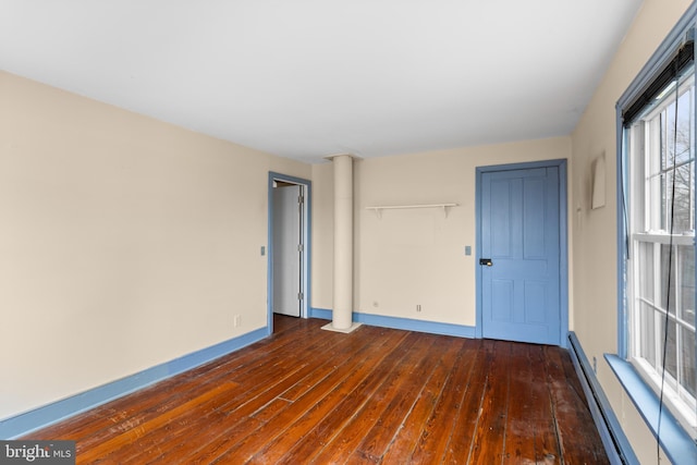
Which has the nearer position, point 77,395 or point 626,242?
point 626,242

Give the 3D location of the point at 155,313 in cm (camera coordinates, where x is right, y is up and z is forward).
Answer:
(-171, -71, 289)

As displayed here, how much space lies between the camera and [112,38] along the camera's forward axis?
5.67ft

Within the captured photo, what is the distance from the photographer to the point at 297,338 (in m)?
4.07

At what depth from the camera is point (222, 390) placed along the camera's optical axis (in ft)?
8.98

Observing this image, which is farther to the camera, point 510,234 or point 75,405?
point 510,234

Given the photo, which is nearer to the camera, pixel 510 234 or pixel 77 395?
pixel 77 395

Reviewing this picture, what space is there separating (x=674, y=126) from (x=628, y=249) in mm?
696

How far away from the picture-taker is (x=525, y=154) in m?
3.77

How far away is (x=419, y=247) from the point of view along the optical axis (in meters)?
4.30

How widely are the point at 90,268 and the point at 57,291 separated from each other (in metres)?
0.25

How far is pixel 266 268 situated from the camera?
412cm

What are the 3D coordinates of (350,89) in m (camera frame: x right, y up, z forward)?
(0.01, 1.04, 2.38)

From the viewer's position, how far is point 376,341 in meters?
3.94

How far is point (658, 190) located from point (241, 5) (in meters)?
2.15

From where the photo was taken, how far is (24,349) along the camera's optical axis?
7.00ft

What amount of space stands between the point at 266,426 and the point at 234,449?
0.27 m

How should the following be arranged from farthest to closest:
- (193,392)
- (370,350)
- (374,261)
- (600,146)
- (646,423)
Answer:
(374,261)
(370,350)
(193,392)
(600,146)
(646,423)

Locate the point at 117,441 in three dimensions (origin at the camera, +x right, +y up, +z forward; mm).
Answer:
(-1455, -1314, 2059)

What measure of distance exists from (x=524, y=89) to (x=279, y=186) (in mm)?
3743

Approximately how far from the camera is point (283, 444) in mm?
2025

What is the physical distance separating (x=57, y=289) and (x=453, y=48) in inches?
119

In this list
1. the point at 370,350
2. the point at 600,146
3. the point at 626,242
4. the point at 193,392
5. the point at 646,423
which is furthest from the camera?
the point at 370,350
